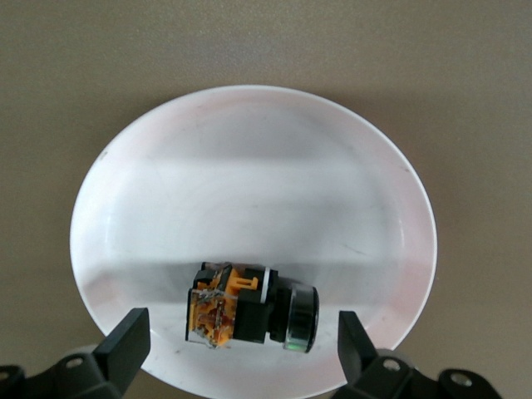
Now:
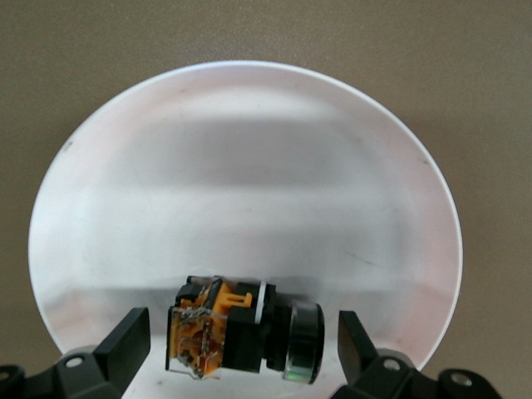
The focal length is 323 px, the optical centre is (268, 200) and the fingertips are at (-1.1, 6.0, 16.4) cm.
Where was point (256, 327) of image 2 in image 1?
[261, 306]
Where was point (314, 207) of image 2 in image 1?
[312, 204]
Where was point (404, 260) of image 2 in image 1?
[388, 250]
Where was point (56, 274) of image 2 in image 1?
[91, 261]
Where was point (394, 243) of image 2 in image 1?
[380, 236]
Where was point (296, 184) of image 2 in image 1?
[296, 185]
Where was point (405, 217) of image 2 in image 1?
[390, 214]
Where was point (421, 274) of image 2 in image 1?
[402, 262]
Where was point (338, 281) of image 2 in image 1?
[332, 267]
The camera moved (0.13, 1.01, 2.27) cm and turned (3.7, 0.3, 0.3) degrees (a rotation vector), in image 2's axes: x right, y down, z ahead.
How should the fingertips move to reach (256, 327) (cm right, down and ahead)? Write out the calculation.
Match in image 1: (261, 306)
Lens distortion: small
Corrected for the turn = (261, 306) rotated by (-3.7, -0.3, -0.3) degrees = (260, 330)
Parallax in x = 260 - 256 = 4 px, too small to triangulate
Depth by eye ≈ 13.4 cm
Right of the camera = (x - centre x) × depth / focal length = (256 - 268) × 13.4 / 323 = -0.5 cm
Down from the camera = (y - centre y) × depth / focal length = (327 - 200) × 13.4 / 323 = 5.3 cm
Offset = (right, down, depth) - fingertips = (-0.5, 5.3, 13.4) - (-1.1, 6.0, 16.4) = (0.6, -0.7, -3.0) cm
Between the fingers? maybe
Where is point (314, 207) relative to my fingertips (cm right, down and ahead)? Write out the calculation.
Match in image 1: (312, 204)
Lens distortion: small
Corrected for the turn = (312, 204) rotated by (-3.7, -0.3, -0.3) degrees = (310, 225)
Parallax in y = 225 - 207 = 18 px
Pixels from centre = 225 - 200 = 25 px
Depth = (focal length × move down - pixels from centre × move ahead) / parallax = (323 × 1.01 - 25 × 2.27) / 18 = (326.23 - 56.75) / 18 = 269.48 / 18 = 15.0 cm
Right of the camera = (x - centre x) × depth / focal length = (314 - 268) × 15.0 / 323 = 2.1 cm
Down from the camera = (y - centre y) × depth / focal length = (207 - 200) × 15.0 / 323 = 0.3 cm
Offset = (right, down, depth) - fingertips = (2.1, 0.3, 15.0) - (-1.1, 6.0, 16.4) = (3.2, -5.7, -1.4) cm
Between the fingers? no
